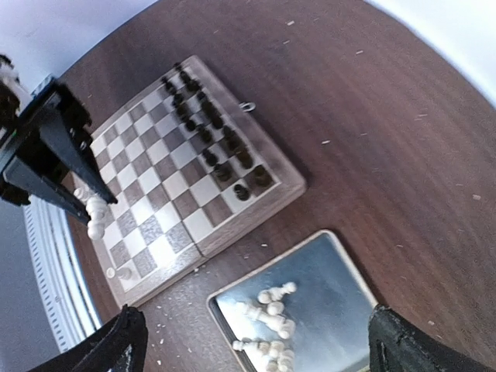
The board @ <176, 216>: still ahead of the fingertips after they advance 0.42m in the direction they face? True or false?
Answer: false
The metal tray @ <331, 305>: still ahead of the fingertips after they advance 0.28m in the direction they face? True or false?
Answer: false
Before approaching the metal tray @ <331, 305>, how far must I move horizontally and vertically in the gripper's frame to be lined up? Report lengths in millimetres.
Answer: Shift 87mm to the right and 145mm down.
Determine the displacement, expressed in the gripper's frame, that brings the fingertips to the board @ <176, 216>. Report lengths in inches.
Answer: Move 3.7in to the left, 2.9in down and 8.1in forward.
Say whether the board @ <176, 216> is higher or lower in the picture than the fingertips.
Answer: The board @ <176, 216> is higher in the picture.
